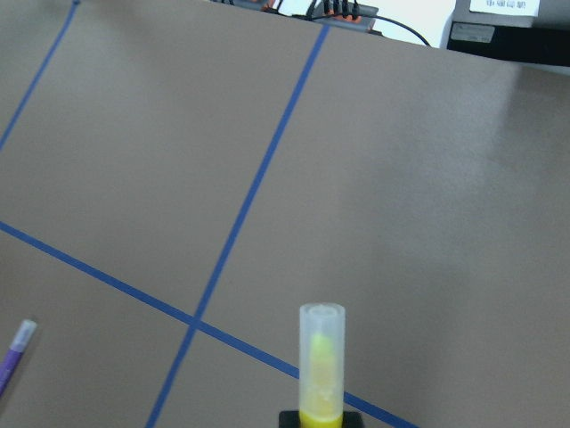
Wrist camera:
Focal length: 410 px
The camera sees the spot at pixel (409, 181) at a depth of 459 millimeters.
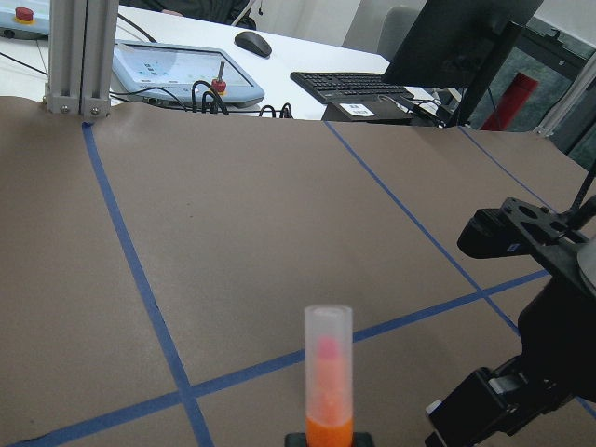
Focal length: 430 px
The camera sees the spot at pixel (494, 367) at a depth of 455 millimeters.
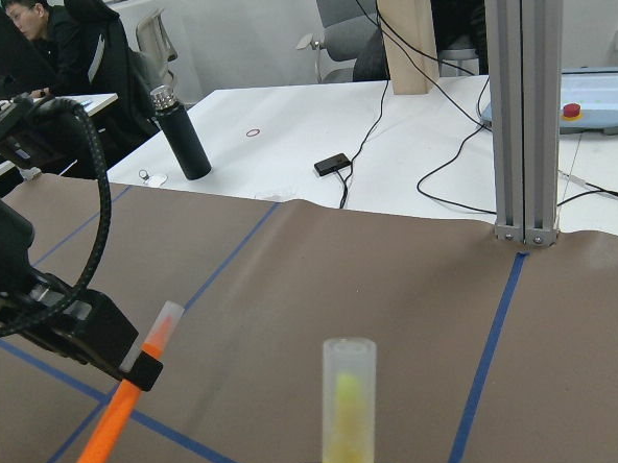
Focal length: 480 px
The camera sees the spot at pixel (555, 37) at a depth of 427 millimeters.
